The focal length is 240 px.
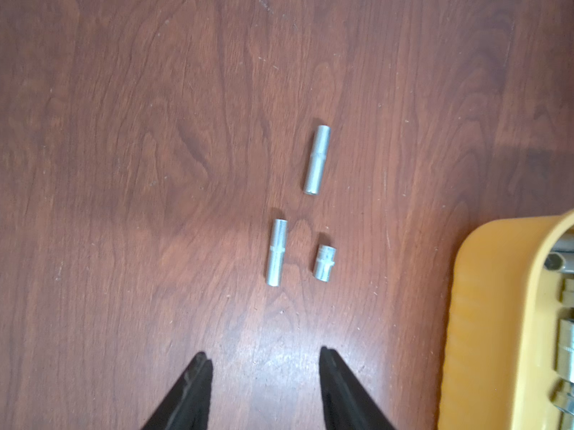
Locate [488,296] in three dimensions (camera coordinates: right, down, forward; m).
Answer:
(0.135, 0.051, 0.173)

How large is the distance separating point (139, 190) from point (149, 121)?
0.047 m

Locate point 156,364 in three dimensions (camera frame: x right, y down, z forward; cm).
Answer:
(-9.8, 10.5, 17.3)

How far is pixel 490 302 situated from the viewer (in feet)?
0.559

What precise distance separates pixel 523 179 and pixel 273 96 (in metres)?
0.228

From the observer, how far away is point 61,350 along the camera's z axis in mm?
161

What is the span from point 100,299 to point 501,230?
11.44 inches

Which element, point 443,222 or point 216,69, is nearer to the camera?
point 216,69

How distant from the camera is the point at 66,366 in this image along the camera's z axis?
0.530 feet

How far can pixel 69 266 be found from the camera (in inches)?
6.31

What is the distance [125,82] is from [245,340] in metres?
0.199

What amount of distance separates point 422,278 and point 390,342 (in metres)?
0.057

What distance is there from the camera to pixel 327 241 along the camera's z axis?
195 mm

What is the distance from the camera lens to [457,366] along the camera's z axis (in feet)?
0.637

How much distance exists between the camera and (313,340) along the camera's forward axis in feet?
0.643

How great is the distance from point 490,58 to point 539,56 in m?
0.047

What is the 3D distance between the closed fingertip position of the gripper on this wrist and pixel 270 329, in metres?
0.100

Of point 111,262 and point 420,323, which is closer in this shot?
point 111,262

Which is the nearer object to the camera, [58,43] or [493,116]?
[58,43]

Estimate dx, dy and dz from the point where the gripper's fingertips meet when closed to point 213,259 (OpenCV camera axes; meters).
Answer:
(-0.049, -0.019, 0.084)

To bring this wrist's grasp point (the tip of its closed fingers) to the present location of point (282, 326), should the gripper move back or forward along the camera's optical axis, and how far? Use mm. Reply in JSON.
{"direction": "forward", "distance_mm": 96}

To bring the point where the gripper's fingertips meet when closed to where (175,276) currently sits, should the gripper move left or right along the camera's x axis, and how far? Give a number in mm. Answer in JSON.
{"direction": "left", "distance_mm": 77}

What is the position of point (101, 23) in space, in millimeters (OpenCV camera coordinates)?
(-130, -125, 160)

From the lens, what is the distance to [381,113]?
0.660 feet

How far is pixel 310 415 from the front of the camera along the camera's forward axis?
0.197m
